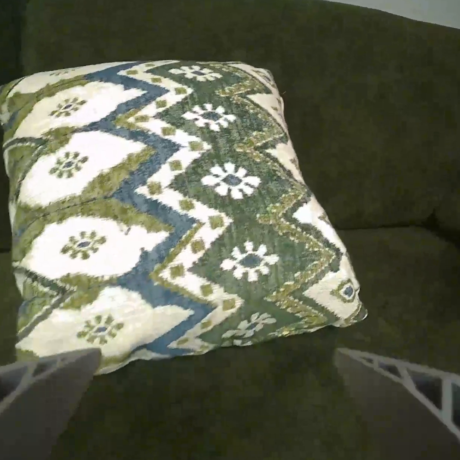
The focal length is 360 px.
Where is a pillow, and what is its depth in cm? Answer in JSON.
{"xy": [173, 232], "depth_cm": 34.7}
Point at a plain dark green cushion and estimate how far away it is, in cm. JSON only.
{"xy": [385, 96], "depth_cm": 66.7}
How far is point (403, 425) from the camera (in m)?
0.079
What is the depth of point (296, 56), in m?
0.611
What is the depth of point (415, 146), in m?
0.708
